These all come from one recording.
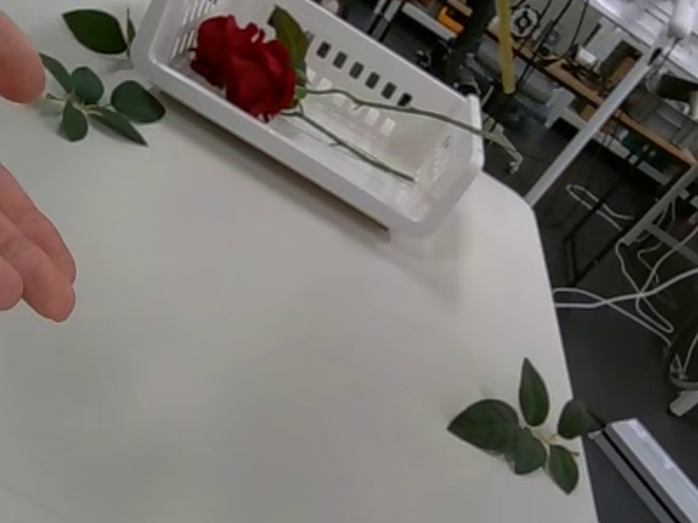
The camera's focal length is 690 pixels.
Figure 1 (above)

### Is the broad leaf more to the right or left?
left

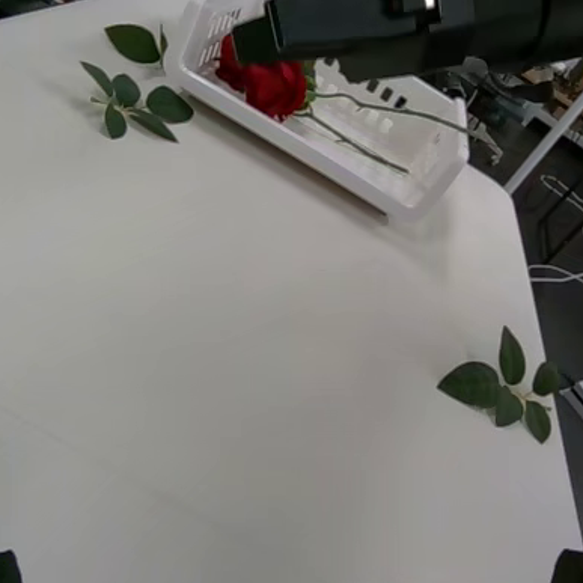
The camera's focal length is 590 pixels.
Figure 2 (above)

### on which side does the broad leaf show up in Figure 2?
left

